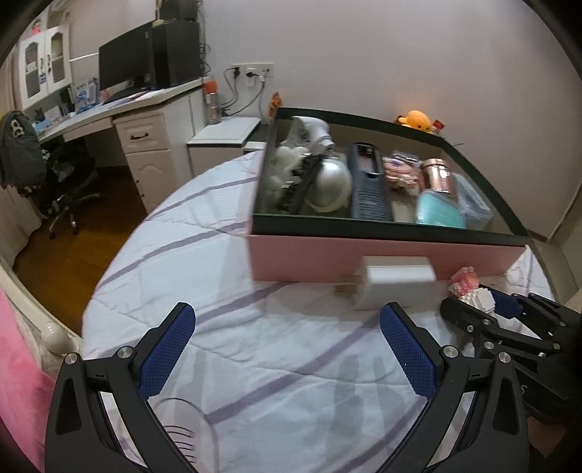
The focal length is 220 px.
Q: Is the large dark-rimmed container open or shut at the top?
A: Open at the top
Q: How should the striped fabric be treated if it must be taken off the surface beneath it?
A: Clear the items off it first.
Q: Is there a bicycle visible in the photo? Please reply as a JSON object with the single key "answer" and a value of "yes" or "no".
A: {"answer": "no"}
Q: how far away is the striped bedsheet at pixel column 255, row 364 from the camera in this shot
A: ~11.4 cm
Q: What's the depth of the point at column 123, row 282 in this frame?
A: ~14.0 cm
